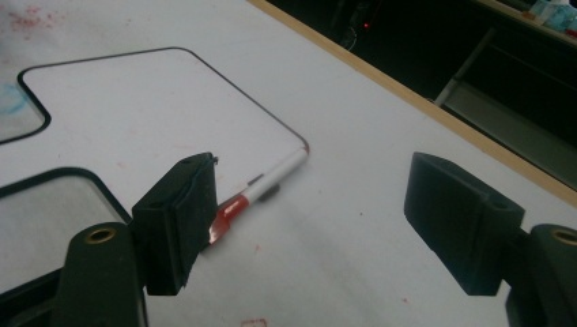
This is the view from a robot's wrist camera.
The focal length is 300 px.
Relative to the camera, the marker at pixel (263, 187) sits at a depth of 0.214 m.
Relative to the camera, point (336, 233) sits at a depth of 0.216 m.
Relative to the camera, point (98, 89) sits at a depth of 0.250 m.
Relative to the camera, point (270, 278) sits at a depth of 0.178 m.
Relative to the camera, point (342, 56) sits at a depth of 0.515 m.
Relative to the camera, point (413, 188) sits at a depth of 0.095 m.
